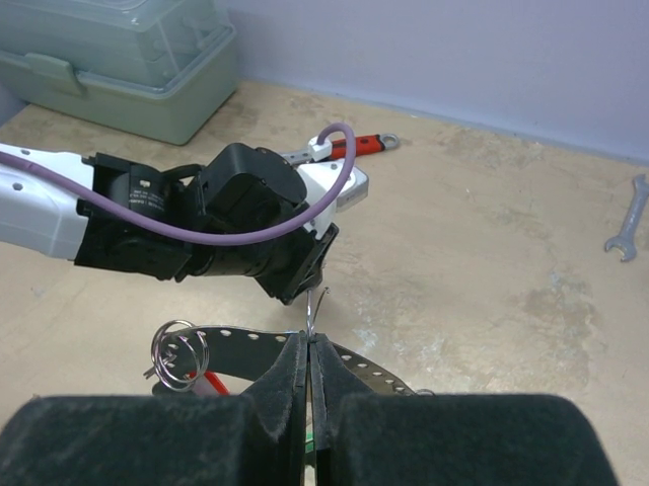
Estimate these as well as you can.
depth from camera for the point at [490, 259]
No need to be exact. Say it as you would aloud. -> Fifty-eight centimetres.
Please estimate how far the point at [599, 373] lies from the point at [42, 208]. No need to be exact. Say it as you would aloud. -> Fifty-five centimetres.
How far apart, point to point, are the point at [294, 173] and the point at [328, 103]? No need to be exact. Say it as you would aloud. -> Forty-eight centimetres.
If I'm looking through this camera, how far away is the point at [632, 455]? No need to be exact. Say it as you would aloud. -> Forty-three centimetres.
From where the camera sits, does the point at [294, 173] lie nearer than the point at [328, 103]? -> Yes.
